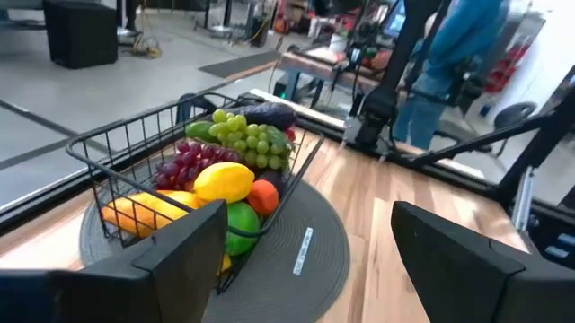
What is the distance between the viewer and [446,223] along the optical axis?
0.276ft

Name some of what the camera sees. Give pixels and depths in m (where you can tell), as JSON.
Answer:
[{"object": "lemon", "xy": [225, 179], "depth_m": 0.319}, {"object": "eggplant", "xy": [265, 114], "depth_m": 0.440}, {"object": "orange mango", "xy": [144, 211]}]

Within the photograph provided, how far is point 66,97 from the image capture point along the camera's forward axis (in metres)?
2.351

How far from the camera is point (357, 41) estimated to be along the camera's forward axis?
5.292ft

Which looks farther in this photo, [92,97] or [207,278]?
[92,97]

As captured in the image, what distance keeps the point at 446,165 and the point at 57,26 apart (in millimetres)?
3495

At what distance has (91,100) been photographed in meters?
2.432

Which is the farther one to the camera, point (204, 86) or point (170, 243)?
point (204, 86)

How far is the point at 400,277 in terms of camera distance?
1.362 feet

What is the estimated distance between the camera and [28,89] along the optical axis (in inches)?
90.48

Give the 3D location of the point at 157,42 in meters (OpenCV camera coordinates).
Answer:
(-1.965, -1.816, 4.313)

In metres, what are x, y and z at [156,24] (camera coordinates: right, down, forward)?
(-2.304, -2.427, 5.016)

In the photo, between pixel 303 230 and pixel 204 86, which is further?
pixel 204 86

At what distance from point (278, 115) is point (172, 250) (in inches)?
15.19

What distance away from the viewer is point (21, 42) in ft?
9.981

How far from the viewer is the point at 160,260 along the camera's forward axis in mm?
62

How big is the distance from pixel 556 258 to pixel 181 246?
0.969 metres

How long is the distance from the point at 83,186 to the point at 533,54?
18.078ft
